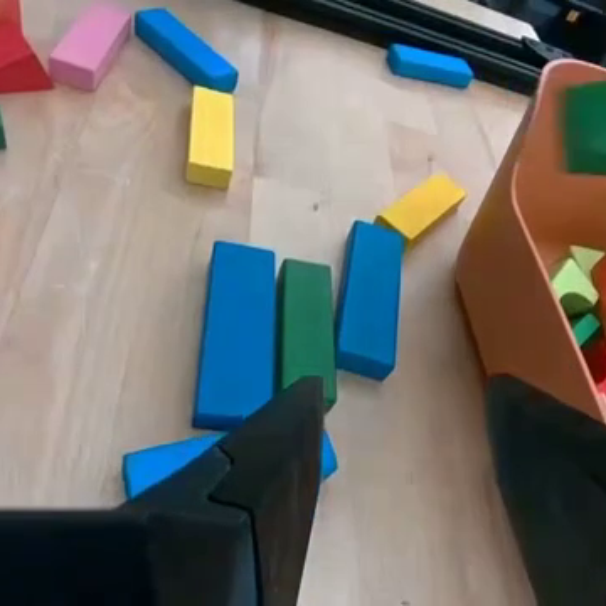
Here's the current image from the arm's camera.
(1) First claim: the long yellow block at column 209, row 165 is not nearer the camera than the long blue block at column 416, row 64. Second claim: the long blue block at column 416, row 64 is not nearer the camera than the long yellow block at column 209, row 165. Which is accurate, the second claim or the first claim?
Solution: the second claim
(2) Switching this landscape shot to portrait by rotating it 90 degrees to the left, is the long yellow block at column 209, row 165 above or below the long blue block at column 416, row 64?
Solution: below
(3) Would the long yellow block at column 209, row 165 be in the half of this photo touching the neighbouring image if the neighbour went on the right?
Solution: no
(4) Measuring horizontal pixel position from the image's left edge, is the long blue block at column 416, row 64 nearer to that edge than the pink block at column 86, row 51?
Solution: no
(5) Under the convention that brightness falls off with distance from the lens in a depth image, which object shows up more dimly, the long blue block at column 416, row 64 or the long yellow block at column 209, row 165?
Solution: the long blue block
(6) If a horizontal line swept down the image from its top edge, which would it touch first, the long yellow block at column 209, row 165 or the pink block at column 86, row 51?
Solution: the pink block
